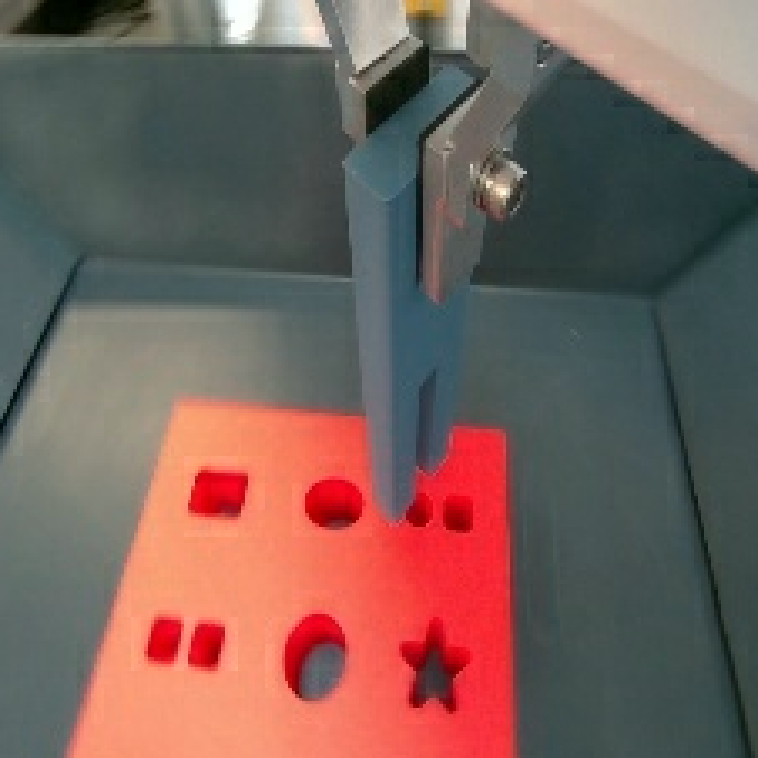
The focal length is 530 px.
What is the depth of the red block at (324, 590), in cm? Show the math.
True span ~ 23.0 cm
Opposite edges: (119, 590), (508, 590)
Span in pixels = 508 - 119 = 389 px
Depth = focal length * true span / span in pixels = 530 * 23.0 / 389 = 31.3 cm
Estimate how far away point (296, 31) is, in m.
0.500
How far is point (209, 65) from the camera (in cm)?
40.1
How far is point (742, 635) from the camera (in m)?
0.321
